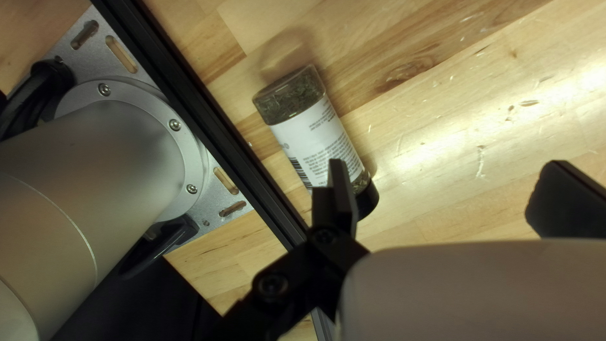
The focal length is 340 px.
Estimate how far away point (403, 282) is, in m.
0.070
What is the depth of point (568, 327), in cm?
6.0
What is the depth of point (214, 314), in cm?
38.6
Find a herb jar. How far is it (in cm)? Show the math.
Pixel: (316, 135)
Opposite edges: (291, 163), (346, 134)
Size in pixels = √((346 − 291)² + (163 − 134)²) = 62 px
Physical size ≈ 4.1 cm
Depth = focal length × physical size ÷ size in pixels = 340 × 4.1 ÷ 62 = 22.5 cm
